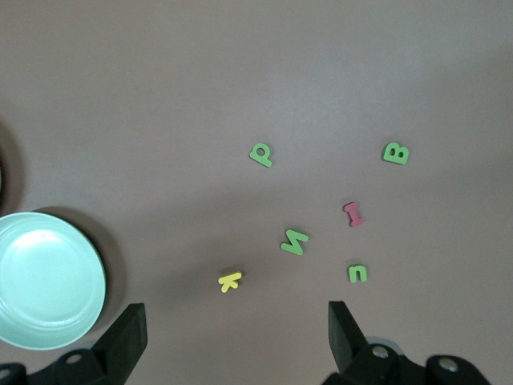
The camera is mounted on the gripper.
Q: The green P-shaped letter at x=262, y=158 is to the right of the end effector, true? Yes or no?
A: Yes
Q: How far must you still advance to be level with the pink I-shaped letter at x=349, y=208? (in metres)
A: About 0.26 m
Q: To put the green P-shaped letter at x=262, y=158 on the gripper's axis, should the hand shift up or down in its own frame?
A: Up
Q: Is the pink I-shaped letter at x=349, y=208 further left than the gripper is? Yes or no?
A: No
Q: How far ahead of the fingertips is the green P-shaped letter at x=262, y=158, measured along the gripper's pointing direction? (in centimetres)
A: About 26 cm
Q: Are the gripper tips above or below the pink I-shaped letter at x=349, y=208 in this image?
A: Below
